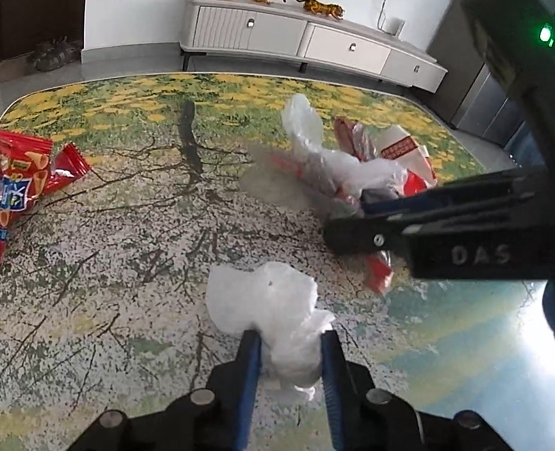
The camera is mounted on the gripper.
Depth estimate for the point at (x=515, y=119), please.
The distance from the camera to the point at (x=515, y=119) comes out to 195.4 cm.
Quick one: depth of the point at (x=499, y=127)?
The camera depth at the point at (x=499, y=127) is 200.5 cm.
I'd like to know the distance between the point at (x=515, y=119) and the point at (x=429, y=184).
The actual distance between the point at (x=515, y=119) and the point at (x=429, y=184) is close to 274.7 cm.
Which is the more faraway one, the point at (x=247, y=253) or the point at (x=429, y=184)?
Of the point at (x=247, y=253) and the point at (x=429, y=184), the one farther from the camera is the point at (x=429, y=184).
The point at (x=148, y=339) from the point at (x=247, y=253), distance?
As the crow flies, the point at (x=148, y=339) to the point at (x=247, y=253) is 7.1 cm.
How far apart, point to point, are the point at (x=413, y=37) and the point at (x=496, y=378)?
The point at (x=413, y=37) and the point at (x=496, y=378) sit about 253.2 cm from each other.
Which of the point at (x=148, y=339) and the point at (x=413, y=37) is the camera farther from?
Between the point at (x=148, y=339) and the point at (x=413, y=37), the greater distance from the camera belongs to the point at (x=413, y=37).
